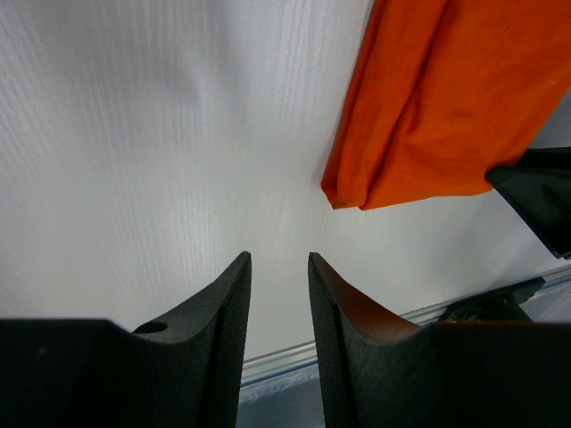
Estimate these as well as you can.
Measure how far the orange cloth at column 459, row 80 is from the gripper's fingertips. Use inches.
The fingertips are 5.9 inches from the orange cloth at column 459, row 80.

